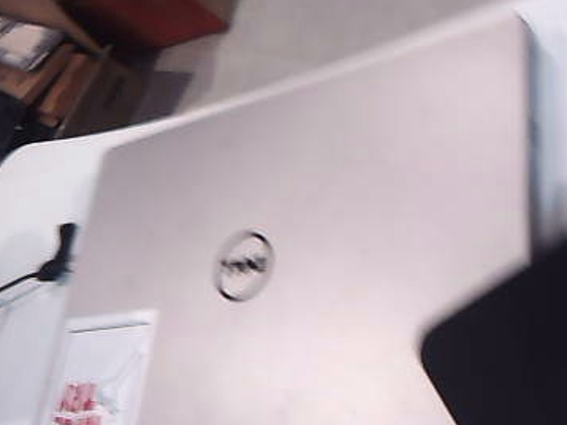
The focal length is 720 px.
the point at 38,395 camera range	509 mm
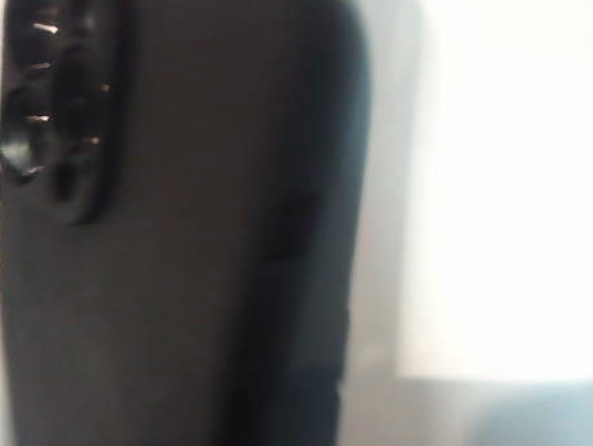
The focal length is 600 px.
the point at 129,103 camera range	84 mm
